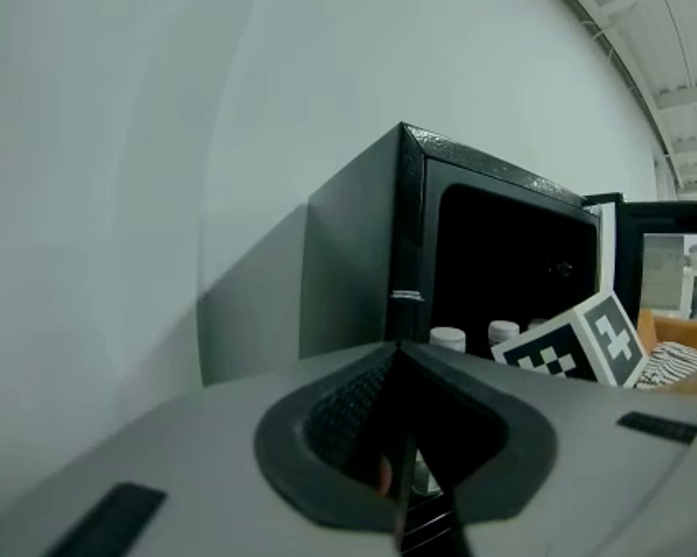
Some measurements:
The depth of pixel 186,268 is 36.1 cm.
In the comparison between pixel 466,55 and pixel 362,5, the closer to the camera is pixel 362,5.
Pixel 263,311 sits 47.9 cm from the camera.
From the lens, pixel 290,317 is about 49.7 cm away.
Pixel 227,370 lies at roughly 47.5 cm from the camera.
Relative to the camera, pixel 193,368 sits at a depth of 38.7 cm.
